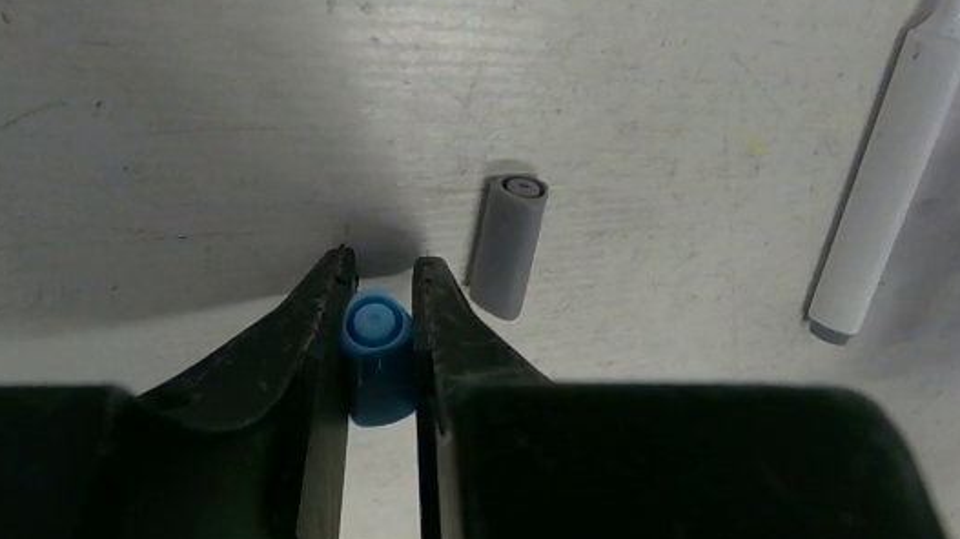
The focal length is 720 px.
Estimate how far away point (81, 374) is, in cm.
14.7
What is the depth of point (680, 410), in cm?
3.4
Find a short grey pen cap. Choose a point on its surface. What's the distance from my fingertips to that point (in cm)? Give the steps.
Where the fingertips would meet: pixel (387, 271), depth ≈ 14.9 cm
Short grey pen cap: pixel (509, 244), depth ≈ 15.0 cm
Ahead = object depth - fingertip depth = 15.0 - 14.9 = 0.1 cm
Right of the fingertips ≈ 2.5 cm
Down from the fingertips ≈ -0.5 cm
Distance = √(ahead² + right² + down²) = √(0.1² + 2.5² + (-0.5)²) = 2.6 cm
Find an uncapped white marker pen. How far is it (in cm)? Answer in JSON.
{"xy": [904, 186], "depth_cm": 17.3}
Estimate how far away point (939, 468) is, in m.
0.293
